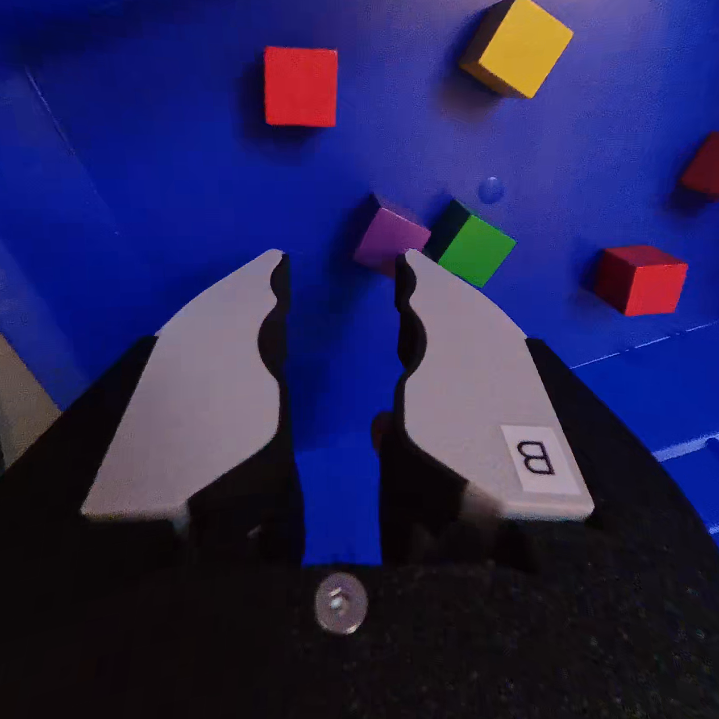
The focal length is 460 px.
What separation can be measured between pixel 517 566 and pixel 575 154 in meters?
0.146

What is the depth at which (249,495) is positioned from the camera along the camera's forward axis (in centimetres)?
7.3

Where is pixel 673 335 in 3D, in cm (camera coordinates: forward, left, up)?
(20.4, -13.7, 1.3)

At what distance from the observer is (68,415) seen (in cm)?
7.7

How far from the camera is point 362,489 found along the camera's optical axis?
19.4 cm

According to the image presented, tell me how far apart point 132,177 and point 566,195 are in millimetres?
155

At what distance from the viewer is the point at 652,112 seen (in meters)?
0.151

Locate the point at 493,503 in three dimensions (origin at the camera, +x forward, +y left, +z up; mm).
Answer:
(69, -19, -19)

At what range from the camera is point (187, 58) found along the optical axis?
0.126m

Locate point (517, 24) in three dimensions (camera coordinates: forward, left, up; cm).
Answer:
(11.4, -4.4, 9.3)

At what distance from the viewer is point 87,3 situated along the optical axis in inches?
4.36

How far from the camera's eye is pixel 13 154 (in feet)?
0.375

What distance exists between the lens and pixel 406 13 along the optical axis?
126 mm

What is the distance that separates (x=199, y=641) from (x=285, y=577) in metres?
0.010

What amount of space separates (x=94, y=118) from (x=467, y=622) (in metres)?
0.161

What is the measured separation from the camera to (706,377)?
0.186 m
